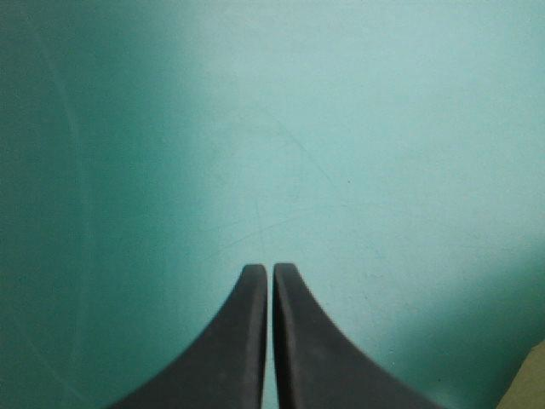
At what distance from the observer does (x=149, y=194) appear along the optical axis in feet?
1.317

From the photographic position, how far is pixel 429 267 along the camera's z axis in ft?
1.319

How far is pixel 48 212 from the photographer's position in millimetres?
384

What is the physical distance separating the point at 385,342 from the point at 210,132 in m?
0.260

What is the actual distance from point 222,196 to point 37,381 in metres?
0.209

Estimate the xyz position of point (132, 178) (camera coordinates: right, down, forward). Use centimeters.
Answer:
(-13.2, -0.5, 40.7)

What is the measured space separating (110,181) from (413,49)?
1.257 ft

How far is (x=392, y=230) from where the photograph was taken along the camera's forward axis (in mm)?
413

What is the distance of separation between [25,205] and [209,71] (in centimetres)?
22.9

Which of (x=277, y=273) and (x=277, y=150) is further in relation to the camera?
(x=277, y=150)

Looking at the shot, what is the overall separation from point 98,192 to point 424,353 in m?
0.327

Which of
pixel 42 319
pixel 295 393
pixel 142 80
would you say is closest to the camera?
pixel 295 393

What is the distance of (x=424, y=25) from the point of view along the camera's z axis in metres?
0.537

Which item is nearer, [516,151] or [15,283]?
[15,283]

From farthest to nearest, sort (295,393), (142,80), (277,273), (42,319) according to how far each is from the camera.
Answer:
(142,80) → (42,319) → (277,273) → (295,393)

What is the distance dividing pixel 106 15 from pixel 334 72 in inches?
10.71

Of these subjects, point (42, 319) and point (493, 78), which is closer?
point (42, 319)

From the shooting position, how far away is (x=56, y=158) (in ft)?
1.339

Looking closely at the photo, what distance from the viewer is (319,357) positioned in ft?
0.238

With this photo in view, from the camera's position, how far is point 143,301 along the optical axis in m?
0.359

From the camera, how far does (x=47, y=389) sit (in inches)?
12.75

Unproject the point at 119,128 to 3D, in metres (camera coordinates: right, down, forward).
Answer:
(-0.152, -0.056, 0.430)

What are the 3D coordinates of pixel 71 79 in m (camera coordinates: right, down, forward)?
(-0.209, -0.110, 0.449)
